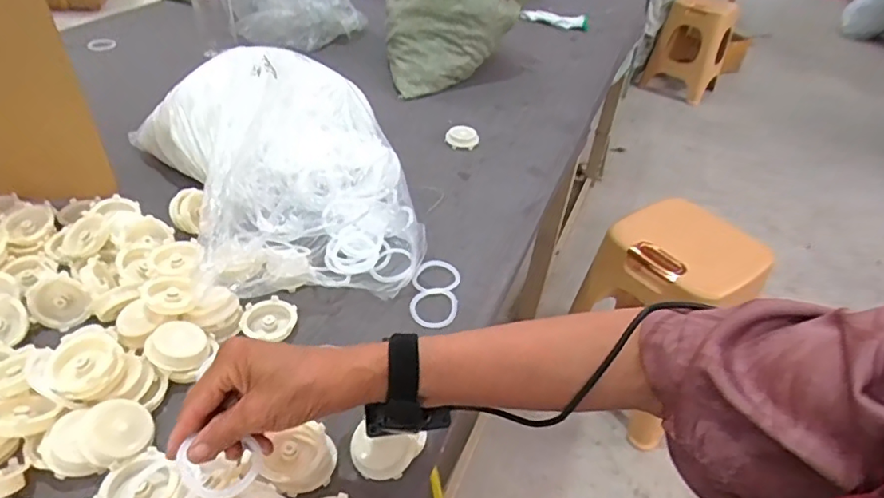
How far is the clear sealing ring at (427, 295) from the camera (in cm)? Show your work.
Endpoints: (409, 308), (457, 308)
Actual span ≈ 5.8 cm
Span in the image = 457 − 409 = 48 px
Focal length ≈ 540 px
Depth = focal length × actual span / span in the image = 540 × 5.8 / 48 = 65.2 cm
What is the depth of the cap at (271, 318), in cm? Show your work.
Endpoints: (239, 319), (297, 319)
Actual span ≈ 6.4 cm
Span in the image = 297 − 239 = 58 px
Depth = focal length × actual span / span in the image = 540 × 6.4 / 58 = 59.6 cm
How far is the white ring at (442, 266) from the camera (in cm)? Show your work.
Endpoints: (412, 279), (461, 278)
Actual span ≈ 6.1 cm
Span in the image = √((461 − 412)² + (279 − 278)²) = 49 px
Depth = focal length × actual span / span in the image = 540 × 6.1 / 49 = 67.2 cm
